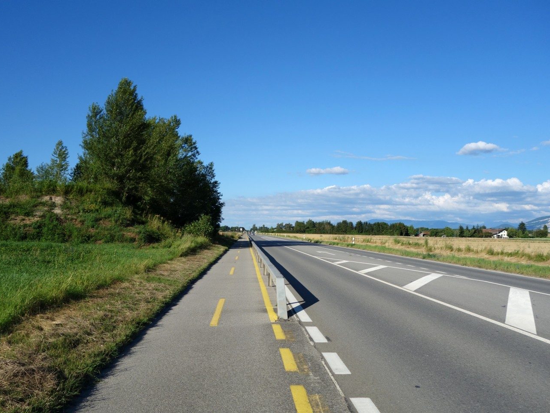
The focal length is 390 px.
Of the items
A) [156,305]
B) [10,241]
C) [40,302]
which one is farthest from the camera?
[10,241]

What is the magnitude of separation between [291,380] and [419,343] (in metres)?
2.61

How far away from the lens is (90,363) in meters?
4.87

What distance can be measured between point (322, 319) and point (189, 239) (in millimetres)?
19597

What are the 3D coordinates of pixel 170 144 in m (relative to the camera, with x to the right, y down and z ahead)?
(-10.79, -6.38, 40.33)

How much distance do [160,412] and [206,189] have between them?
43794 millimetres

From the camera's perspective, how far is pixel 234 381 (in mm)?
4476

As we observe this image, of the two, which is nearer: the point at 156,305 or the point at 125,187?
the point at 156,305

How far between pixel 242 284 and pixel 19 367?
8.59 m

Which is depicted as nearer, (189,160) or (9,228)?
(9,228)

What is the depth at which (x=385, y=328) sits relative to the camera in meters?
6.93

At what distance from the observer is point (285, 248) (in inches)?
1515

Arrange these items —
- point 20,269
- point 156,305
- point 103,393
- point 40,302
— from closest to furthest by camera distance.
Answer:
1. point 103,393
2. point 40,302
3. point 156,305
4. point 20,269

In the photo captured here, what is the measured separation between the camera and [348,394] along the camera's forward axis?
4.12 metres

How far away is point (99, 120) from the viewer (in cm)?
3164

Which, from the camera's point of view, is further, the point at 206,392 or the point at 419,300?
the point at 419,300

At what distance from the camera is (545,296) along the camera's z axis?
433 inches

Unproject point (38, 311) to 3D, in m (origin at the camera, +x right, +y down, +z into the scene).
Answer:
(-4.15, 1.83, 6.81)

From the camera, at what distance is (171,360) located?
520 centimetres

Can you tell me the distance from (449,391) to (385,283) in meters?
8.89

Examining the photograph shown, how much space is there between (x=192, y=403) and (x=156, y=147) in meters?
32.0

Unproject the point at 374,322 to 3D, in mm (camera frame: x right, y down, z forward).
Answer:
(1881, 2190, 7378)

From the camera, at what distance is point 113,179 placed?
3036 cm
